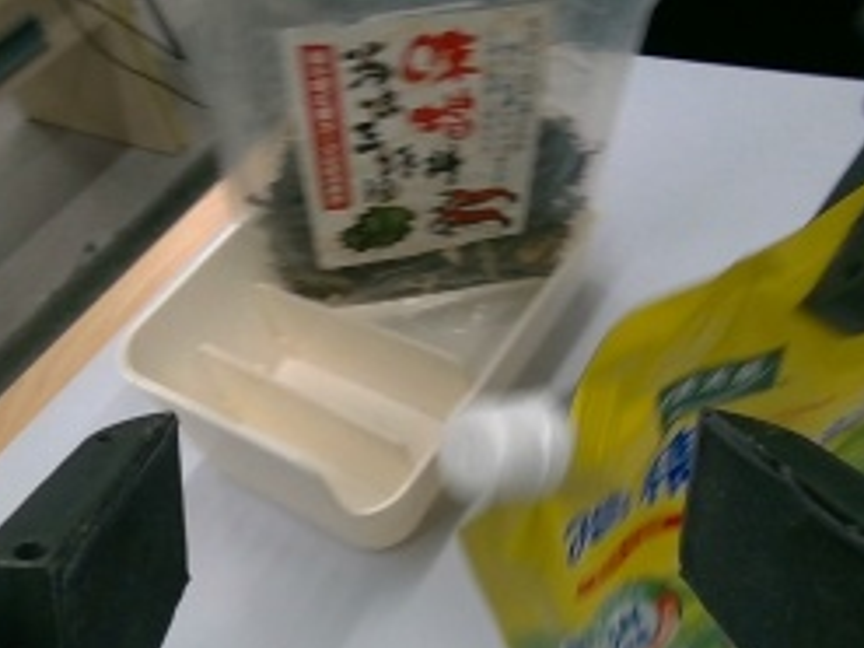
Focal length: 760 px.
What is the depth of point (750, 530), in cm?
8.6
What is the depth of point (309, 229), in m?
0.349
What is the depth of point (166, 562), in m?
0.092
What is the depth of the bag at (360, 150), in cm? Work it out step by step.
Real size ≈ 17.0 cm
Edges: (222, 150), (599, 150)
Apparent size = 599 − 222 = 377 px
Distance = focal length × real size ÷ apparent size = 760 × 17.0 ÷ 377 = 34.3 cm
